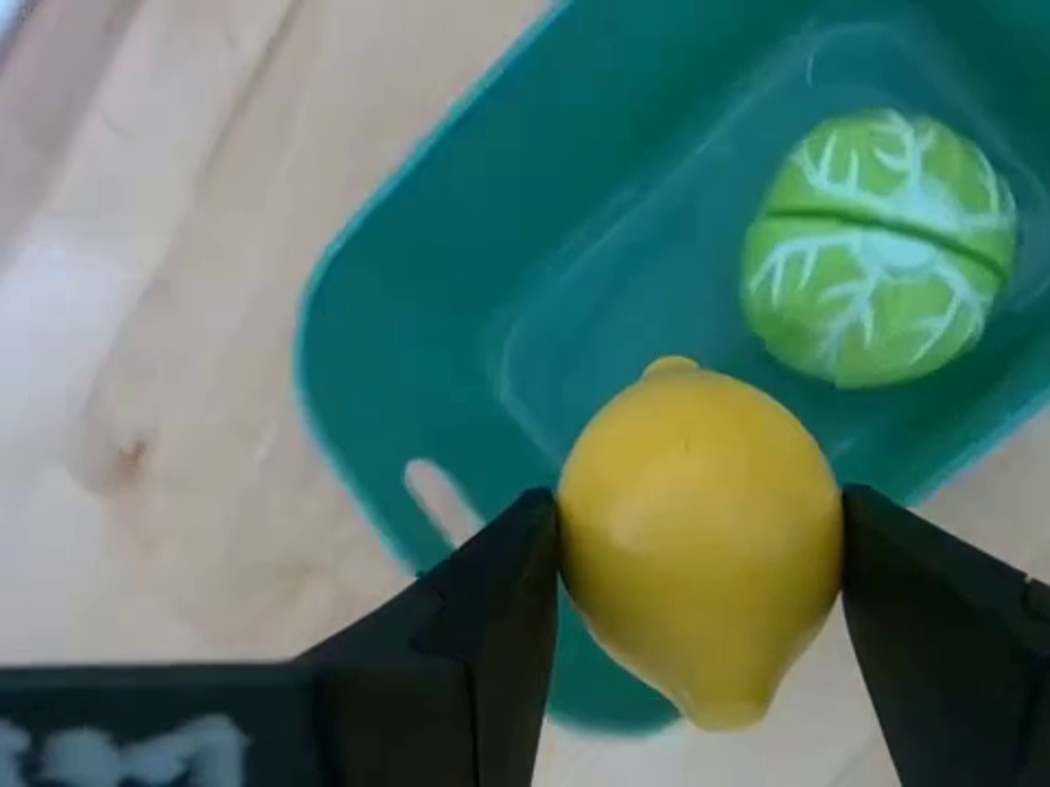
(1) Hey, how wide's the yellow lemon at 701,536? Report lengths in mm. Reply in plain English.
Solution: To fit around the yellow lemon at 701,536, the fingers should spread 42 millimetres.
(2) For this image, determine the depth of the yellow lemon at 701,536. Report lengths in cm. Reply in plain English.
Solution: From where the picture was taken, the yellow lemon at 701,536 is about 9.1 centimetres away.
